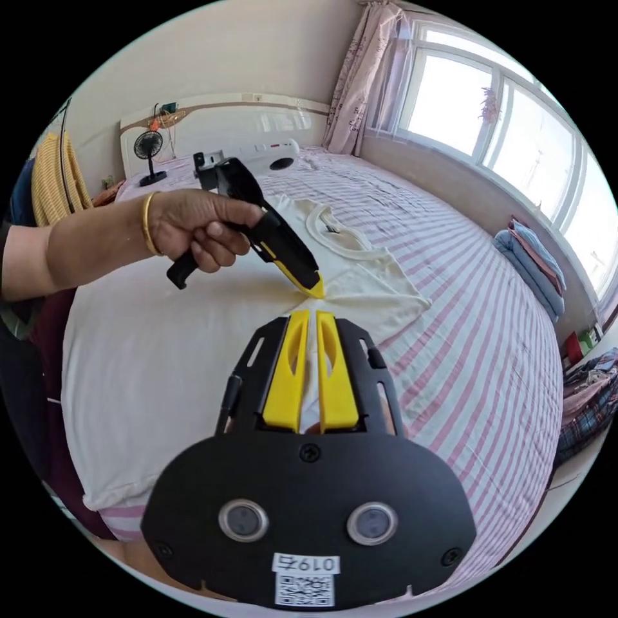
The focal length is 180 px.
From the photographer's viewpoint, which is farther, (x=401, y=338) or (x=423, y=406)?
(x=401, y=338)

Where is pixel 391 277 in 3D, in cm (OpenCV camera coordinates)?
(17.0, -7.9, 36.0)

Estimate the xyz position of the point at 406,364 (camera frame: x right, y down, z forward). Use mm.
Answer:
(145, 77, 248)

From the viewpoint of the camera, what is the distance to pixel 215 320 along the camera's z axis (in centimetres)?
24.7

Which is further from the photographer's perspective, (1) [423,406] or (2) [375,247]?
(2) [375,247]

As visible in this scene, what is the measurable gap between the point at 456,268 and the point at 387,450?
63.9cm

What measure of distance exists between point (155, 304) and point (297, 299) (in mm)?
252

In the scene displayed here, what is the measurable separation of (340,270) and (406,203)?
2.471 feet

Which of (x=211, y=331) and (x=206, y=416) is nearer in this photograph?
(x=206, y=416)

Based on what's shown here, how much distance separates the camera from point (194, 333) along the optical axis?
0.751 ft

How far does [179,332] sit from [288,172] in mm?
1016

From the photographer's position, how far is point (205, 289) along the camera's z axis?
27.6 cm

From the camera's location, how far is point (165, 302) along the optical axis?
0.816 ft

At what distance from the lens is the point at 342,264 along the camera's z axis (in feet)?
1.19

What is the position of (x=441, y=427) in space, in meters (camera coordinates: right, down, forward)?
(0.188, 0.164, 0.191)

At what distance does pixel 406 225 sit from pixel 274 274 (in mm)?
549

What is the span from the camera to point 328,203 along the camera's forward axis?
587 mm

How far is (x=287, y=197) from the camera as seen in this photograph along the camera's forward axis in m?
0.55

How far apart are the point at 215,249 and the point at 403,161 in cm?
216.8

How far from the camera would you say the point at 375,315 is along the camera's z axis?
0.29 metres

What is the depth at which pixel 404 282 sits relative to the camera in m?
0.35

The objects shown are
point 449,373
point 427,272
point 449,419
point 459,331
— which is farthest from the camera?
point 427,272

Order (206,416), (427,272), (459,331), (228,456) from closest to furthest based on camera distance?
(228,456)
(206,416)
(459,331)
(427,272)
